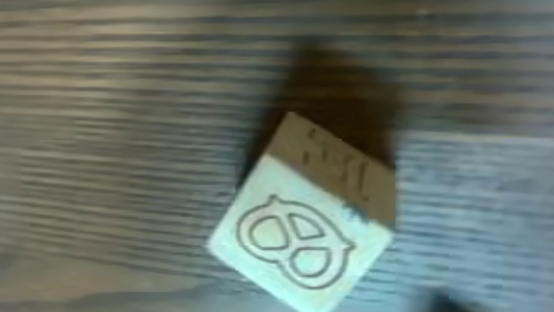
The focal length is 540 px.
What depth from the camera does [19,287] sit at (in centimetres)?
18.1

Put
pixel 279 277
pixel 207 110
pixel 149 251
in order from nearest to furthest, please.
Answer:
pixel 279 277 → pixel 207 110 → pixel 149 251

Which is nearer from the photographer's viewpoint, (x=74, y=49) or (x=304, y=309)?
(x=304, y=309)

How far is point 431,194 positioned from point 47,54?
0.109 m

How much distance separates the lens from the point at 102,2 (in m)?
0.137

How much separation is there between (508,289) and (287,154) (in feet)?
0.225

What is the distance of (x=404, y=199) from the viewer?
0.468 feet

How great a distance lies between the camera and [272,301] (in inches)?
6.37

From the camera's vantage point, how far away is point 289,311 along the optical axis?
0.531 ft

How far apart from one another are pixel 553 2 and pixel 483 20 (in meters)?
0.013

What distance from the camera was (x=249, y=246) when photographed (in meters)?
0.119

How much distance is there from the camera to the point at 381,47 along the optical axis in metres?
0.129

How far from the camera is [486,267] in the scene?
0.146 metres

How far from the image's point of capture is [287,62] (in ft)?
0.441

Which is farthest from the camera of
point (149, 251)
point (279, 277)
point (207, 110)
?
point (149, 251)

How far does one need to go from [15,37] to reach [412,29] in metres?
0.107

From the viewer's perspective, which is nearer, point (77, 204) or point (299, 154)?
point (299, 154)

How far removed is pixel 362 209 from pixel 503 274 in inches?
2.06

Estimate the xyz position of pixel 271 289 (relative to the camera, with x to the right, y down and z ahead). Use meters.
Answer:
(-0.002, 0.029, 0.121)

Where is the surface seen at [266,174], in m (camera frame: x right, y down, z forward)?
(-0.003, 0.004, 0.114)

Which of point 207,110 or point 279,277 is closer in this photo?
point 279,277

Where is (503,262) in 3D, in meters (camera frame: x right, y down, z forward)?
(0.053, 0.025, 0.144)
